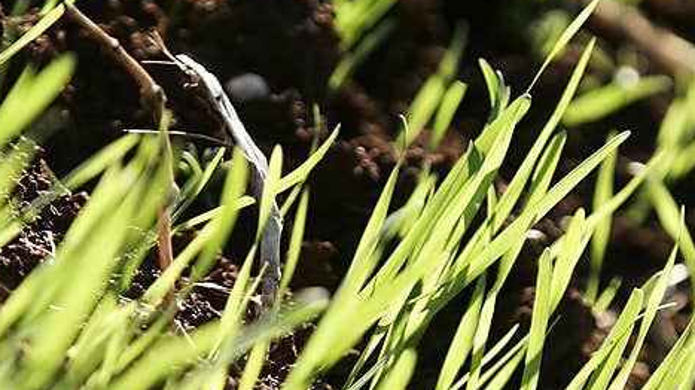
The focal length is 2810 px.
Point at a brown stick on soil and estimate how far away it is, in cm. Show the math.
Pixel: (152, 107)
Edges: (75, 5), (170, 268)
Size in pixels = √((170 - 75)² + (268 - 5)²) = 280 px
Physical size ≈ 4.5 cm
Distance from the camera = focal length · physical size / size in pixels = 2810 · 4.5 / 280 = 45.2 cm
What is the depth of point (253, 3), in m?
0.472
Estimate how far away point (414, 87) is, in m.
0.489
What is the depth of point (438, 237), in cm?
42.1
